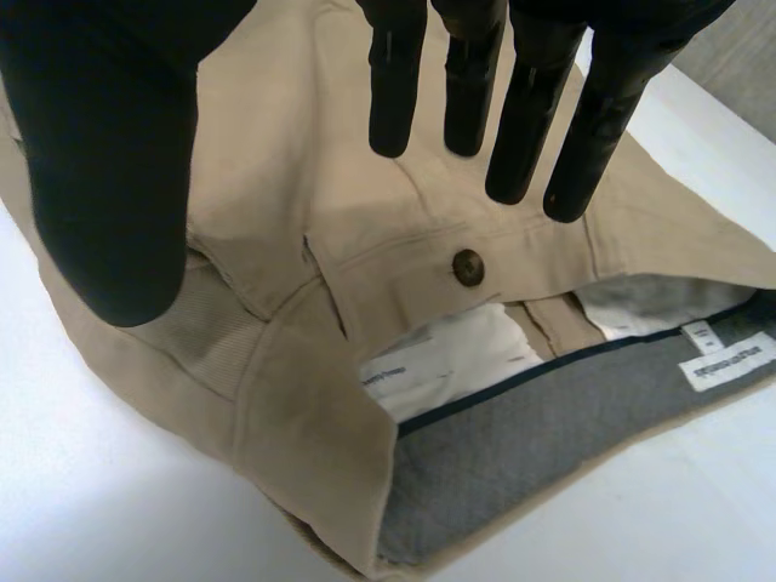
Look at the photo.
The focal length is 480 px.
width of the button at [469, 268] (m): 0.017
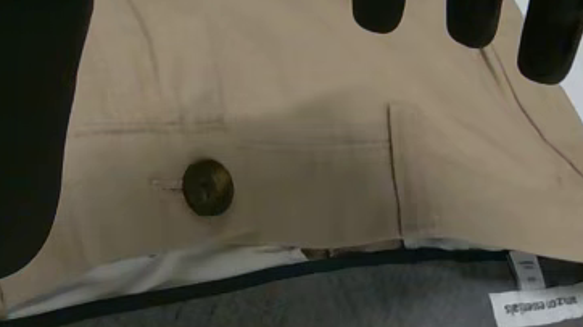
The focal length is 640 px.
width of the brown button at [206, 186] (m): 0.017
